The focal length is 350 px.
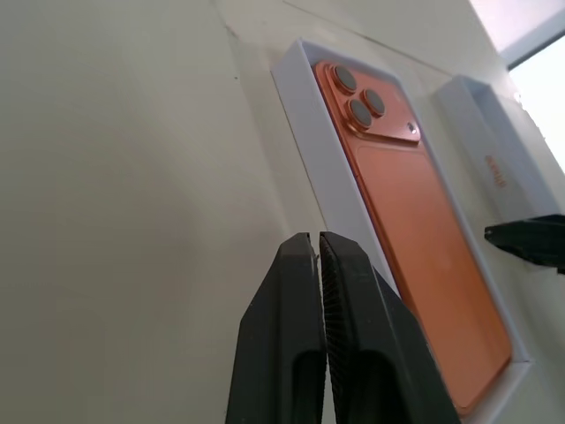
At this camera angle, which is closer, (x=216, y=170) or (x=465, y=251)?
(x=216, y=170)

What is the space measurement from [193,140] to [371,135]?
0.086 meters

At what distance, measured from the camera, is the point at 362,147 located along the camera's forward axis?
0.161 m

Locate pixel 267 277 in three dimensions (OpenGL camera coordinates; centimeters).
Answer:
(-0.3, -1.3, -7.3)

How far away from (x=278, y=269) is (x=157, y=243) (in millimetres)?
49

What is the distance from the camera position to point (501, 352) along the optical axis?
173mm

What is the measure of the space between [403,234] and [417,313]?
34 millimetres

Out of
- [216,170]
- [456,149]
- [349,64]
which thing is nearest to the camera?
[216,170]

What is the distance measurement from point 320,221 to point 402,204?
4.0 centimetres

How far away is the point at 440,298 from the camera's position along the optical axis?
0.157 m

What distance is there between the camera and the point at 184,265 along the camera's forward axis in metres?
0.107

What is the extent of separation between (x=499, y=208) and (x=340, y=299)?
0.298 metres

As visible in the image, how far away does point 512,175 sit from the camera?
0.297m

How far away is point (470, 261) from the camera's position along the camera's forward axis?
0.191m

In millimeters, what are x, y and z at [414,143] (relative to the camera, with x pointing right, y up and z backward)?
(77, 41, -202)

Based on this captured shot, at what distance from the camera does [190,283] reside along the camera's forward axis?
0.345 feet

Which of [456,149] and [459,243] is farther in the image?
[456,149]

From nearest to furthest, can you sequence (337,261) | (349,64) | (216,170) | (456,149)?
1. (337,261)
2. (216,170)
3. (349,64)
4. (456,149)

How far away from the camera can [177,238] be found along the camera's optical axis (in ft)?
0.358

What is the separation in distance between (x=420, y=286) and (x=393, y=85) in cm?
12.6

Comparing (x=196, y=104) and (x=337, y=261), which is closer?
(x=337, y=261)

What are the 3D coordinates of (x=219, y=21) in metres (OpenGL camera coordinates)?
(-0.031, 0.095, -0.170)

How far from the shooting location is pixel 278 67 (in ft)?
0.572
